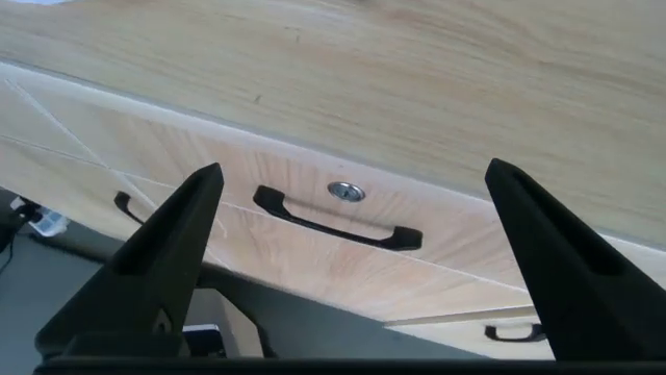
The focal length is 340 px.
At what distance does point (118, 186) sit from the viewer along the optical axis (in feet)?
1.301

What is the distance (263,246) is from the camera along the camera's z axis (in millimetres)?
492

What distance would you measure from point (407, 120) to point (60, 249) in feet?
3.691

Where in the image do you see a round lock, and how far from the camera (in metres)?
[346, 192], 0.233 metres

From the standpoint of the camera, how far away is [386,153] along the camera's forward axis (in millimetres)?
200

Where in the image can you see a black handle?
[335,230]

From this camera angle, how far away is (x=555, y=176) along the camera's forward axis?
0.213 meters

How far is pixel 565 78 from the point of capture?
0.802ft

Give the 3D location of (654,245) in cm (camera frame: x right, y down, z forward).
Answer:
(20.4, 3.6, 21.2)

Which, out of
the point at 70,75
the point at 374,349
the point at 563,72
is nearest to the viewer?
the point at 70,75

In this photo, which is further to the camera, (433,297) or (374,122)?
(433,297)

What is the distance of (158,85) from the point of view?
0.196 m

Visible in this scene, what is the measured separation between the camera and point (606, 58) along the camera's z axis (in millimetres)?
259

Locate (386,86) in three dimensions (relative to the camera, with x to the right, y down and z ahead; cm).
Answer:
(3.5, -6.4, 21.7)

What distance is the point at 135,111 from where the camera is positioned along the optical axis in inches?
7.90

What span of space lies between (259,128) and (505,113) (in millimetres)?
160

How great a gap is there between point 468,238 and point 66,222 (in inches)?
44.95

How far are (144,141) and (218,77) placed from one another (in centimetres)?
8.0

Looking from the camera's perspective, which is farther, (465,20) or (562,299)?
(465,20)
